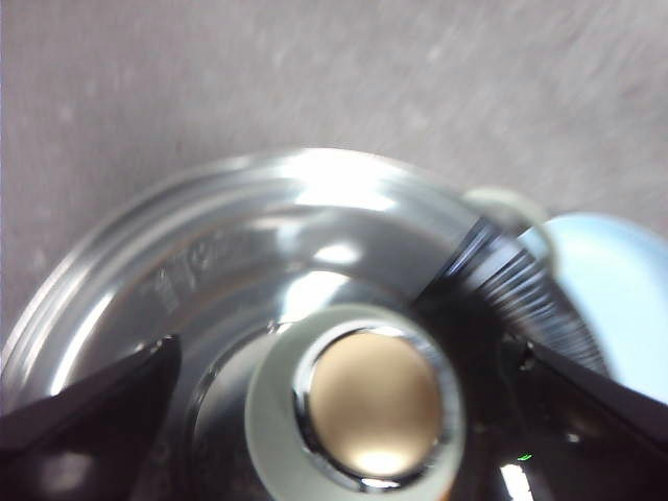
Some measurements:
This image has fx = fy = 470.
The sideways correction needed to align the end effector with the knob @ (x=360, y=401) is 5mm to the right.
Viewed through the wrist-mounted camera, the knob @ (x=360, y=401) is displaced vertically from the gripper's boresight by 15mm down.
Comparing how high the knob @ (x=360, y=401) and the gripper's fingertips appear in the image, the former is lower.
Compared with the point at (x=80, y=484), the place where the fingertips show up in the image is higher.
